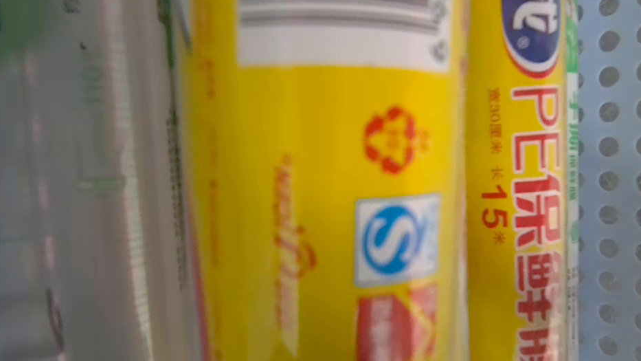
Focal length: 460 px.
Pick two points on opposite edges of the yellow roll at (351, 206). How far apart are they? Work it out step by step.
Real span: about 3.7 cm
Edges: (188, 206), (463, 206)
Span in pixels = 463 - 188 = 275 px
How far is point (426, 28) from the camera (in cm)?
5.6
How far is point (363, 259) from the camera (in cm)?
5.6
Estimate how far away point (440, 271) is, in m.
0.061
